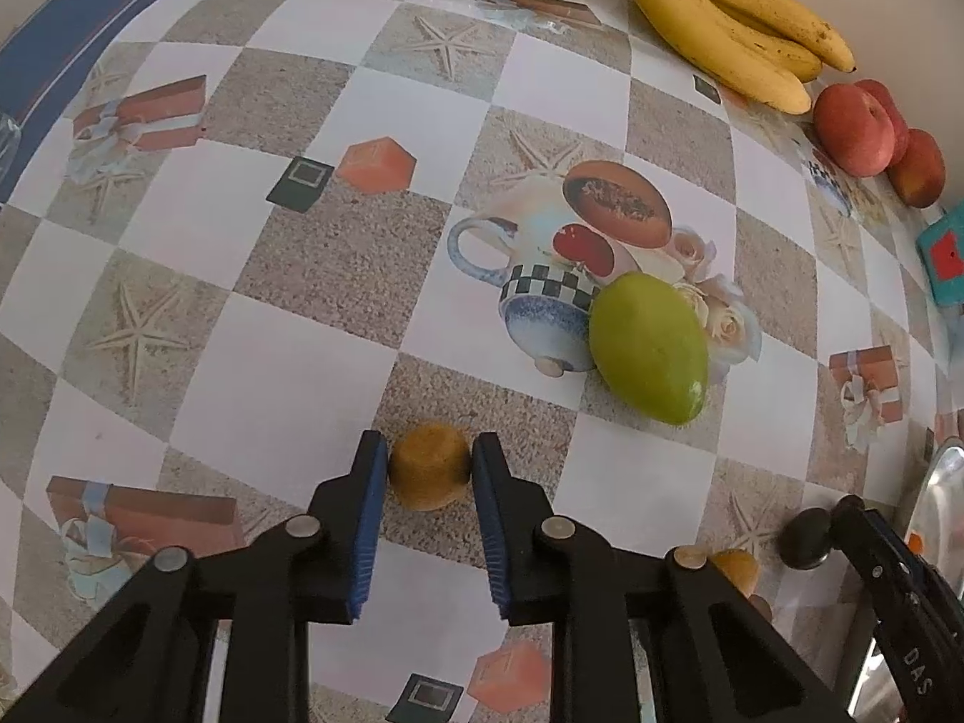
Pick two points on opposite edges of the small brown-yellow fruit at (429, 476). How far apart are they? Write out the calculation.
Physical size ≈ 2.7 cm
Edges: (429, 422), (429, 511)
Size in pixels = 511 − 422 = 89 px
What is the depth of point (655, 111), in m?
0.187
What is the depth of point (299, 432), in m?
0.139
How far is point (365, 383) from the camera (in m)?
0.145
